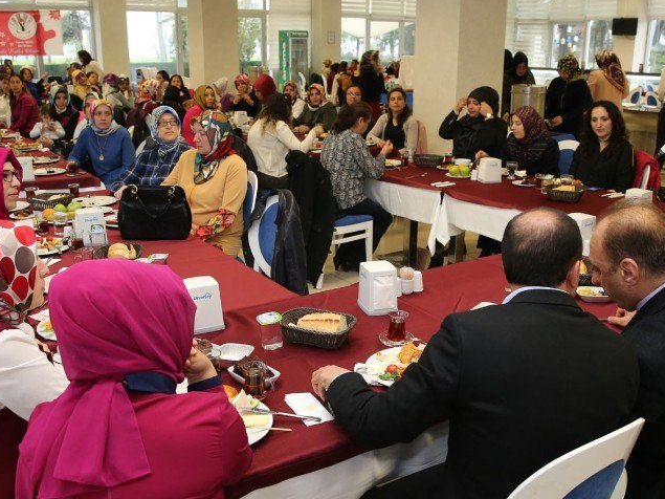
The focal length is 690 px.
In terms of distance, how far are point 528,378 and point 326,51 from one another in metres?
17.8

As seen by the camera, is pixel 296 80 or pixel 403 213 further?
pixel 296 80

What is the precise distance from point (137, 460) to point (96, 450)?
0.07m

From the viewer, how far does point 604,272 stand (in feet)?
6.10

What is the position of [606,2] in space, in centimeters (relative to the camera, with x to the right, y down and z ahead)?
(789, -708, 1972)

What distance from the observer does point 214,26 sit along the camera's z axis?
11205 mm

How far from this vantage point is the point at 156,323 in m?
1.35

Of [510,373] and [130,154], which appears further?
[130,154]

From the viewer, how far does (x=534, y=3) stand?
2166cm

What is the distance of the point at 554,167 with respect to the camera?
5.27 meters

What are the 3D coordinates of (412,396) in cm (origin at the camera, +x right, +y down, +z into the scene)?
(18, 33, 155)

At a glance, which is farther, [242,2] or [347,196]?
[242,2]

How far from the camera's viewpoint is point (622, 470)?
1543mm

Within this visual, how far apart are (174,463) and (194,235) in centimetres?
244

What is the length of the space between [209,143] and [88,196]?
0.85 meters

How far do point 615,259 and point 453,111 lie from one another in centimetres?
478

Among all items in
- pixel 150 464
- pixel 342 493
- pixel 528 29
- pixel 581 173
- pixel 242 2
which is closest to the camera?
pixel 150 464

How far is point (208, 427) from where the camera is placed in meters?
1.34

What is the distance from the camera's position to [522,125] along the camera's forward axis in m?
5.26

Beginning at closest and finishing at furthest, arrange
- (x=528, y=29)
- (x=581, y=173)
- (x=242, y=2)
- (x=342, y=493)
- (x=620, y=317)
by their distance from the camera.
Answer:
(x=342, y=493), (x=620, y=317), (x=581, y=173), (x=242, y=2), (x=528, y=29)

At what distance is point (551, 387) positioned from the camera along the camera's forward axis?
146cm

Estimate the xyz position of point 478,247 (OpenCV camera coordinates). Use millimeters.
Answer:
(1196, -12, 5615)

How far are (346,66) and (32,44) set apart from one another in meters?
6.39
